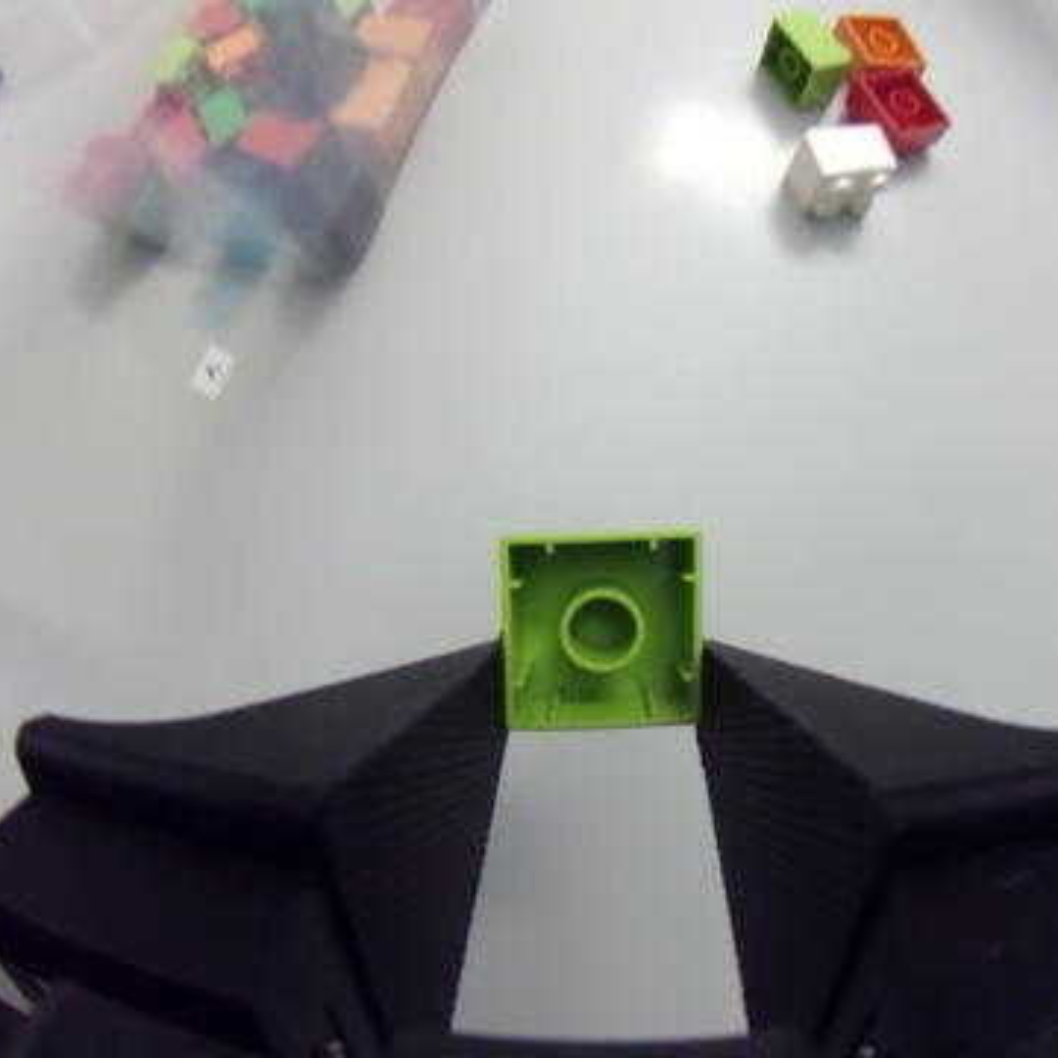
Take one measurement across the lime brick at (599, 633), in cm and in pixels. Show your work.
True size: about 3.1 cm
Edge pixels: (597, 535), (602, 726)
Size in the image = sqrt((602 - 597)^2 + (726 - 535)^2) = 191 px
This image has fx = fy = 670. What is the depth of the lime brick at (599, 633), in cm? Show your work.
Depth = focal length * true size / size in the image = 670 * 3.1 / 191 = 10.9 cm
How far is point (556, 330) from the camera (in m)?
0.227
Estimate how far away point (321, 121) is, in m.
0.160
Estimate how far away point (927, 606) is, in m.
0.218
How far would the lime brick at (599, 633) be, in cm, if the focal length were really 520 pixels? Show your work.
Depth = focal length * true size / size in the image = 520 * 3.1 / 191 = 8.4 cm
